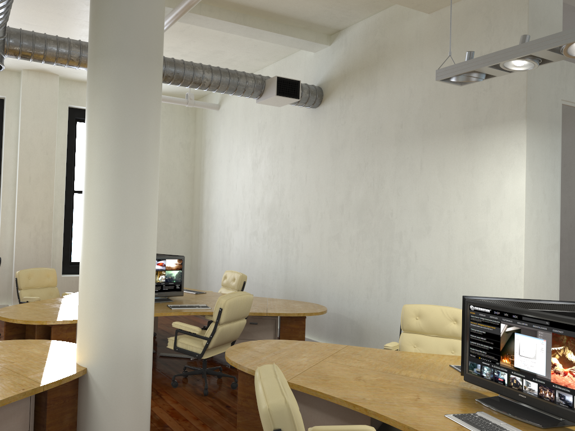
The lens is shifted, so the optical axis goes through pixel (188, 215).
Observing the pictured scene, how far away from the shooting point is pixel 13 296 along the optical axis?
29.4ft

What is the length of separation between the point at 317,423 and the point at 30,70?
8023 mm

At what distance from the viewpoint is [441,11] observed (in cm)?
541

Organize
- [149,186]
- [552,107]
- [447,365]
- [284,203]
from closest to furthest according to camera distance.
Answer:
[149,186], [447,365], [552,107], [284,203]

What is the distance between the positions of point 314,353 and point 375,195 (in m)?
3.00

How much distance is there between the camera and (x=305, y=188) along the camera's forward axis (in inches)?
291

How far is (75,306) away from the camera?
5597mm

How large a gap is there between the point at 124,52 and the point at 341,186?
432 centimetres

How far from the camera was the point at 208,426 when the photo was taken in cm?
418

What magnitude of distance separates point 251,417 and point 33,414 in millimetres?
1449

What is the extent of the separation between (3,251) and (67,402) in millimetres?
6484

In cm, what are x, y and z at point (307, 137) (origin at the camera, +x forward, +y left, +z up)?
(739, -177, 115)

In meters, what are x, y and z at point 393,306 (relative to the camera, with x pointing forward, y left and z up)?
(5.84, -2.41, -1.07)

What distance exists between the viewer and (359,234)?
6.37 meters

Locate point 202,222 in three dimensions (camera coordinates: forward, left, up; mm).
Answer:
(10354, -299, -146)

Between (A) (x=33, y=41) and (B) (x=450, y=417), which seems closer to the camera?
(B) (x=450, y=417)

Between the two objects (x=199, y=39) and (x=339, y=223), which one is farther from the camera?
(x=199, y=39)

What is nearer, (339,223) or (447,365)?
(447,365)

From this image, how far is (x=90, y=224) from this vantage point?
325 centimetres

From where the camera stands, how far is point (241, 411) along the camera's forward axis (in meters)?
3.48

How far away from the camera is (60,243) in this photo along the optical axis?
9567mm

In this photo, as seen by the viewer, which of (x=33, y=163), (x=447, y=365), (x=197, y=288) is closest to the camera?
(x=447, y=365)

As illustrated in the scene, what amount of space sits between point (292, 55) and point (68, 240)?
17.7 ft
